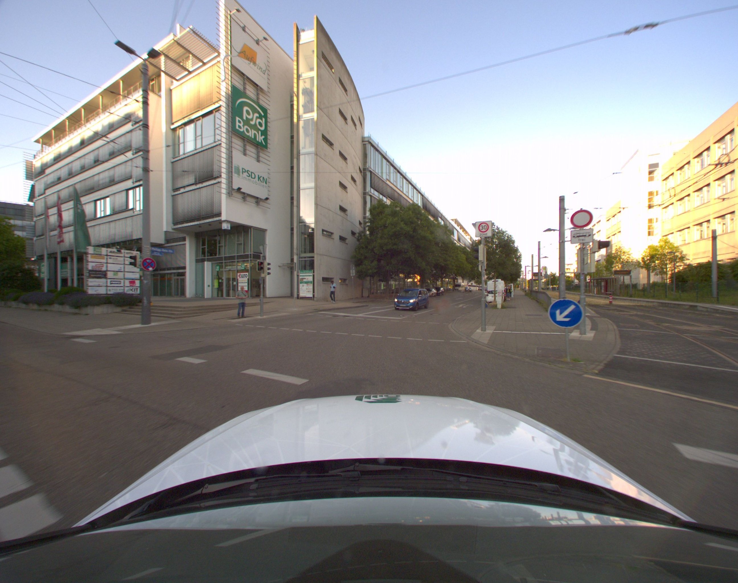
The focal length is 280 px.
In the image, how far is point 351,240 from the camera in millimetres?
30864

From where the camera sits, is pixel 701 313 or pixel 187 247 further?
pixel 187 247

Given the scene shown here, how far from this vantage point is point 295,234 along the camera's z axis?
81.7ft

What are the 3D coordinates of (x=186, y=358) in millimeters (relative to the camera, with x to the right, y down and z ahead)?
(-4457, 1619, 6564)

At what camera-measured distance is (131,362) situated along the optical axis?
6.29 metres

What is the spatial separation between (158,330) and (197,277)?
1988 centimetres

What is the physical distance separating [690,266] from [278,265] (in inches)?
1920

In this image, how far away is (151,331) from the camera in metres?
11.2

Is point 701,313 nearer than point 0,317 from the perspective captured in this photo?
No

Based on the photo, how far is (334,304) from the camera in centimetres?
2373

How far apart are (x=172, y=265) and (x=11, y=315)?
13.8 m

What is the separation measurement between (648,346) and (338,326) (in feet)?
34.4

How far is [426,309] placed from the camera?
2312 centimetres

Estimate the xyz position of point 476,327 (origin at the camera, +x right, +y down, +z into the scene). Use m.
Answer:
(4.39, 1.60, 11.90)

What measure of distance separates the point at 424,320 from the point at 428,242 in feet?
46.2

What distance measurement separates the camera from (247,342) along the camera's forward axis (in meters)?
8.54

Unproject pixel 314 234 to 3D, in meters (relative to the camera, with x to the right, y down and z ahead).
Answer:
(-5.37, -4.86, 24.83)

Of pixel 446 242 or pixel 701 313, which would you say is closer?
pixel 701 313

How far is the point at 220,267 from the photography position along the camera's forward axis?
2823 centimetres

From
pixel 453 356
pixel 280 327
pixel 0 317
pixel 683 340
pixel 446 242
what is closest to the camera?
pixel 453 356

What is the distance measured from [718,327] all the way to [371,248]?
21.7m

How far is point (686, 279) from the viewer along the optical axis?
34.6 metres

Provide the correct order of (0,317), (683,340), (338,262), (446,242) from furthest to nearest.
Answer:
(446,242) > (338,262) > (0,317) > (683,340)
